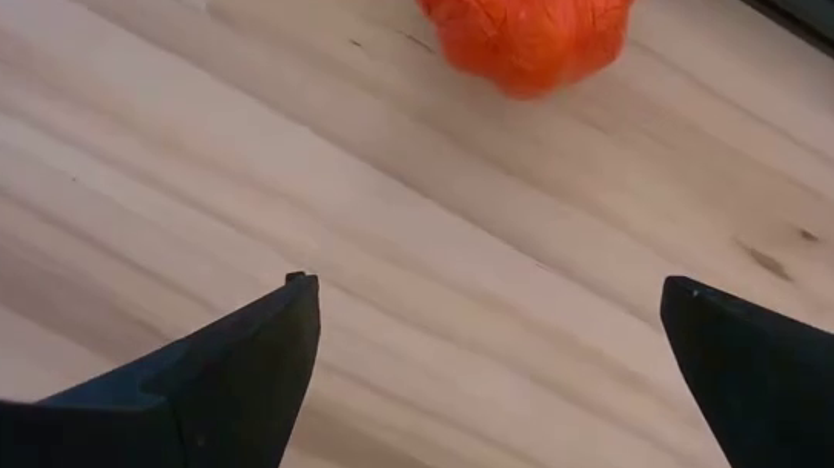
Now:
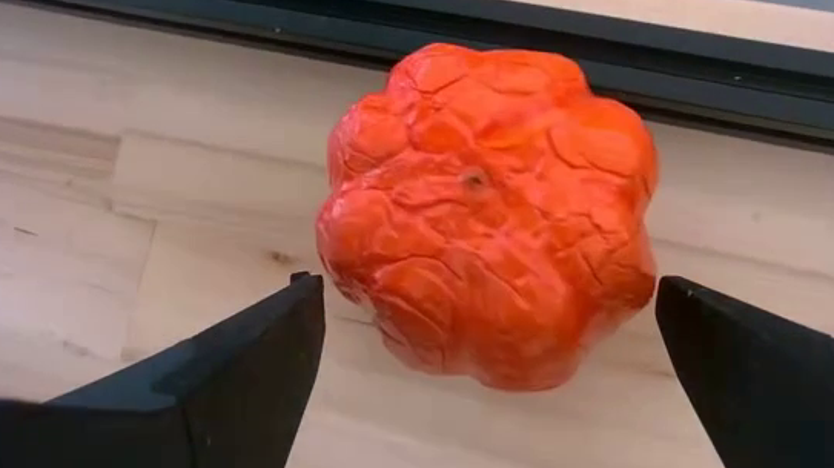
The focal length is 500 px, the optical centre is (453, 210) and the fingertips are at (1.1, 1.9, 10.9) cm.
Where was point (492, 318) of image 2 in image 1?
[527, 26]
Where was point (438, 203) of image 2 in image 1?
out of view
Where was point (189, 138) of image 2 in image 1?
out of view
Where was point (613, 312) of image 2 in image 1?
[594, 52]
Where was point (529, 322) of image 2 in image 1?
[548, 36]
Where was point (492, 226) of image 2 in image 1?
out of view
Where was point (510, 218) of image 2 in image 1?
out of view
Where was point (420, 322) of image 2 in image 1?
[481, 18]
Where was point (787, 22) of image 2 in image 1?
out of view
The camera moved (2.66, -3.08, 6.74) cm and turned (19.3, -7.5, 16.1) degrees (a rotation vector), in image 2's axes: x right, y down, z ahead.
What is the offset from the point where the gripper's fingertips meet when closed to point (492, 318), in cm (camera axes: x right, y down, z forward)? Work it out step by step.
In image 1: (527, 26)
Lens distortion: small
Without the rotation = (527, 26) rotated by (-19.3, 7.5, -16.1) degrees = (559, 177)
Parallax in y = 177 - 318 = -141 px
Pixels from centre = 177 - 210 = -33 px
Depth = (focal length × move down - pixels from centre × move ahead) / parallax = (500 × (-3.08) - (-33) × 6.74) / (-141) = (-1540 - (-222.42)) / (-141) = -1317.58 / (-141) = 9.3 cm
Right of the camera = (x - centre x) × depth / focal length = (492 - 453) × 9.3 / 500 = 0.7 cm
Down from the camera = (y - centre y) × depth / focal length = (318 - 210) × 9.3 / 500 = 2.0 cm
Offset = (right, down, depth) - fingertips = (0.7, 2.0, 9.3) - (1.1, 1.9, 10.9) = (-0.4, 0.1, -1.6) cm
Would closing now pinch that exact spot? yes
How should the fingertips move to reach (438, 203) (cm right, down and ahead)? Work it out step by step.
In image 1: out of view, so can't triangulate
Depth by eye ≈ 9.7 cm
Right of the camera = (x - centre x) × depth / focal length = (438 - 453) × 9.7 / 500 = -0.3 cm
Down from the camera = (y - centre y) × depth / focal length = (203 - 210) × 9.7 / 500 = -0.1 cm
Offset = (right, down, depth) - fingertips = (-0.3, -0.1, 9.7) - (1.1, 1.9, 10.9) = (-1.4, -2.0, -1.2) cm
Would closing now pinch that exact spot? no
